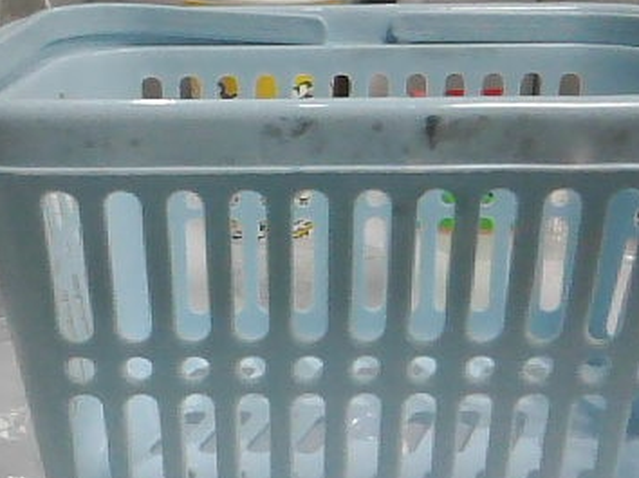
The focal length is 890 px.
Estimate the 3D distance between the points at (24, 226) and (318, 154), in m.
0.098
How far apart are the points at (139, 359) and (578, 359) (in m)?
0.145
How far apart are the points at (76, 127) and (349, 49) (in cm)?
23.6
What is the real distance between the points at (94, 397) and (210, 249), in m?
0.068
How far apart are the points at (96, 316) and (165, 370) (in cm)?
2.9
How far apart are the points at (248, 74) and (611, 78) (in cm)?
18.0
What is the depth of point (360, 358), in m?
0.293
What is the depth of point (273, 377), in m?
0.298
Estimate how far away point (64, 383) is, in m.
0.299
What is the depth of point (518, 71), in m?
0.444
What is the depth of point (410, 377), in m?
0.297
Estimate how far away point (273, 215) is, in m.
0.271
